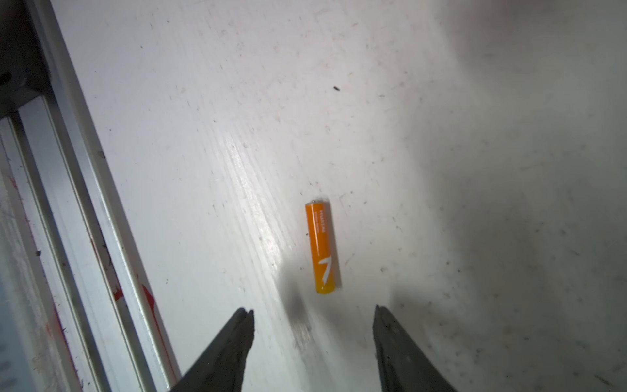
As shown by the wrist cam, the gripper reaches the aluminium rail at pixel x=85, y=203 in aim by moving up.
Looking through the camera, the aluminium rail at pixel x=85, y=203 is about 14.0 centimeters away.
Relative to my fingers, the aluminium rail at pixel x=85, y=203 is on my left.
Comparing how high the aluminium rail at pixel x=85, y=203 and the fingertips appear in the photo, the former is higher.
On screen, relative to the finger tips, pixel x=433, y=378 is lower.
